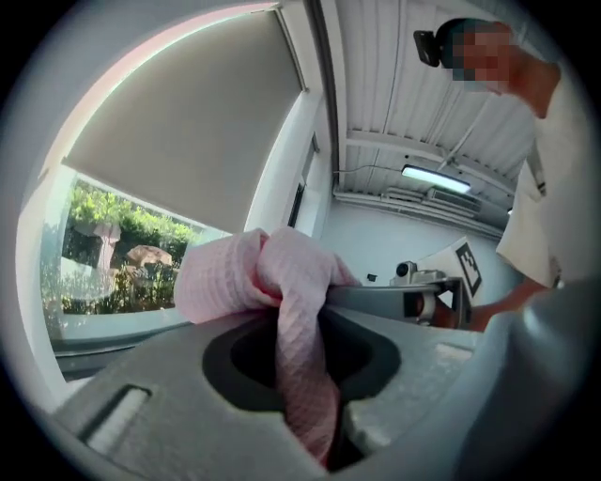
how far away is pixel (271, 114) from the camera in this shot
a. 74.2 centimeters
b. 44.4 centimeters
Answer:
a
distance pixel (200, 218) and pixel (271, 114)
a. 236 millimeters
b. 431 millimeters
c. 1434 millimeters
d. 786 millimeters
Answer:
d
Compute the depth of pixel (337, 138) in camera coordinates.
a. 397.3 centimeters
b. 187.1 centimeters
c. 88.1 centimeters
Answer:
b
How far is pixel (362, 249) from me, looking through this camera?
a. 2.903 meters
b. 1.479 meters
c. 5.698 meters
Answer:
a
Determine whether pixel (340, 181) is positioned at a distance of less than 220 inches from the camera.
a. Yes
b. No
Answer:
a
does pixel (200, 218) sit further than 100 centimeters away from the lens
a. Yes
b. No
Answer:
b
